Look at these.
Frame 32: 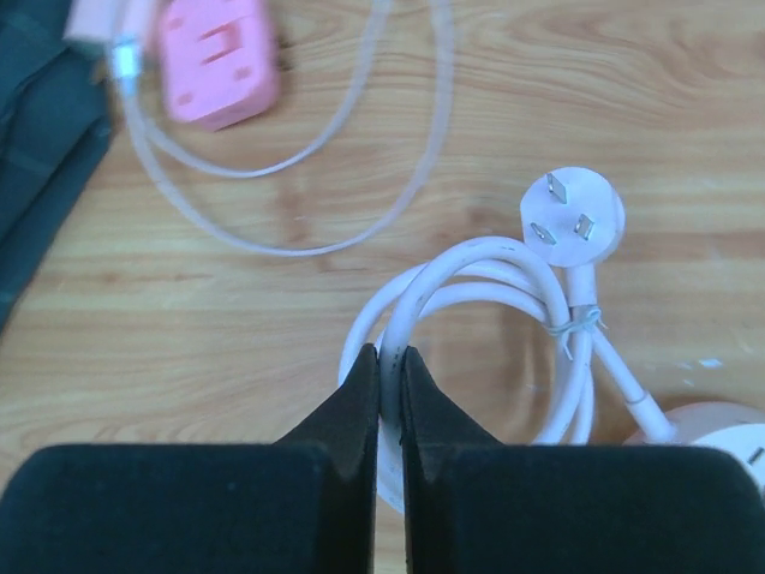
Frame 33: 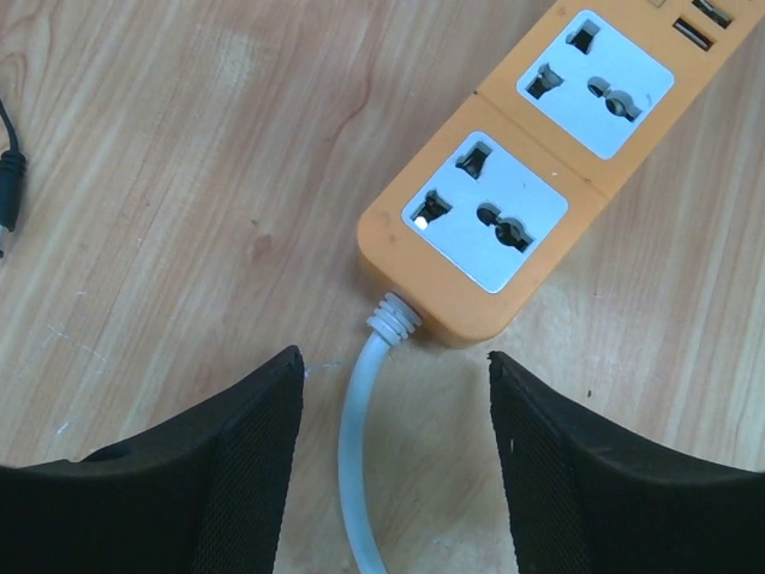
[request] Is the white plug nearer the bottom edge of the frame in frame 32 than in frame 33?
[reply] yes
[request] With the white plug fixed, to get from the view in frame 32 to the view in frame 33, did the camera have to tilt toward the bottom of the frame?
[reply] yes
